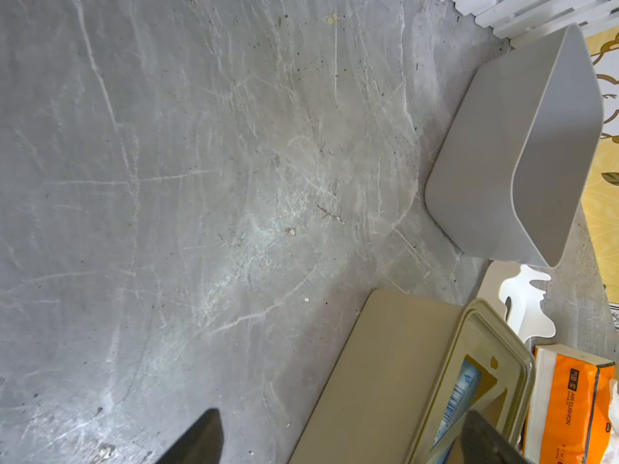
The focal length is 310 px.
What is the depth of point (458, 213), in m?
0.28
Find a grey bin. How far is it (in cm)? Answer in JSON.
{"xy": [491, 150], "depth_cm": 25.5}
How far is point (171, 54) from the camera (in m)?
0.17
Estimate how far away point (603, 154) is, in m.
0.50
